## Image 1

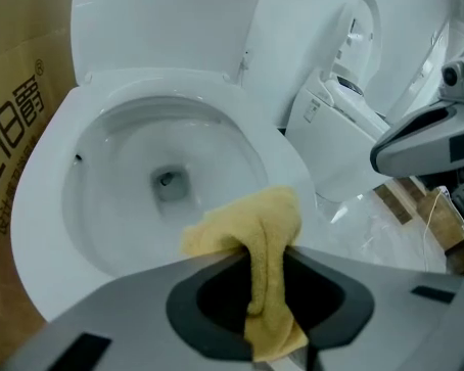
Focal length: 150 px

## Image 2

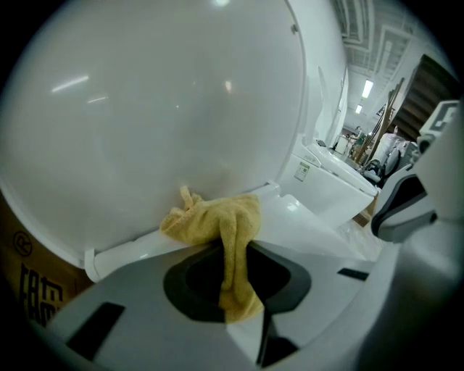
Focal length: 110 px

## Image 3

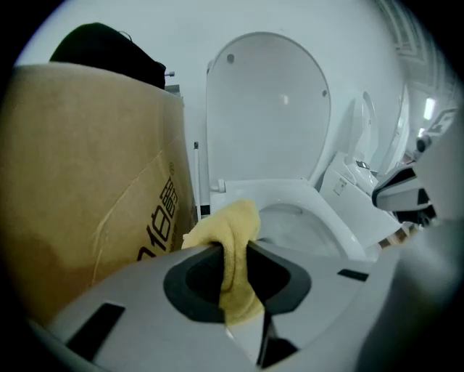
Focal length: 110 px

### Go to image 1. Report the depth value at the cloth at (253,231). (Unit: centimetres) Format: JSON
{"value_cm": 9.9}

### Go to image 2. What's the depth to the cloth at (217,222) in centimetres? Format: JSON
{"value_cm": 9.3}

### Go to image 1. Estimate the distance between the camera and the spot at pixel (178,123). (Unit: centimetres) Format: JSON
{"value_cm": 34.3}

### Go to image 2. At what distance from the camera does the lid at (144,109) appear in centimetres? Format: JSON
{"value_cm": 4.8}

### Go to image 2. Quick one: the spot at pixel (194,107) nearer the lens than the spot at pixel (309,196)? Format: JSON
{"value": true}

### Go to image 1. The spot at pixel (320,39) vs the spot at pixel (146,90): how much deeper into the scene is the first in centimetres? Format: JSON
{"value_cm": 22.7}

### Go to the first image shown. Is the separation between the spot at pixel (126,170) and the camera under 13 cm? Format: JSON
{"value": false}

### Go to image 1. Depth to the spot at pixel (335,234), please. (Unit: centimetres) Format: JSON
{"value_cm": 60.9}

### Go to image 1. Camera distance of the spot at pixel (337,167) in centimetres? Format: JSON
{"value_cm": 57.3}

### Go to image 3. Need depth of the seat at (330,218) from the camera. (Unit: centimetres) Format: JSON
{"value_cm": 23.9}

